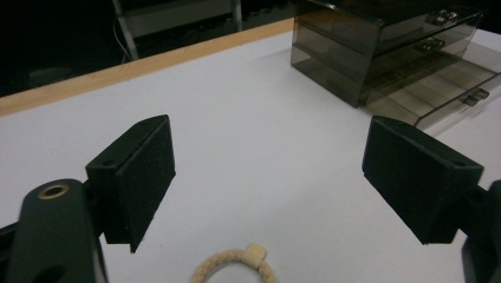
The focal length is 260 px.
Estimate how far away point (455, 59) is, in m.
0.385
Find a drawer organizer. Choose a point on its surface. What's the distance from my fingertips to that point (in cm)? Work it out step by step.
Where the fingertips would meet: at (261, 130), depth ≈ 10.8 cm
Drawer organizer: at (382, 50), depth ≈ 27.7 cm
Ahead = object depth - fingertip depth = 27.7 - 10.8 = 16.9 cm
Right of the fingertips ≈ 13.8 cm
Down from the fingertips ≈ -9.5 cm
Total distance = √(ahead² + right² + down²) = √(16.9² + 13.8² + (-9.5)²) = 23.8 cm
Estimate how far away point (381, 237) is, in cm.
20.5
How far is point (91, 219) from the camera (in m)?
0.061
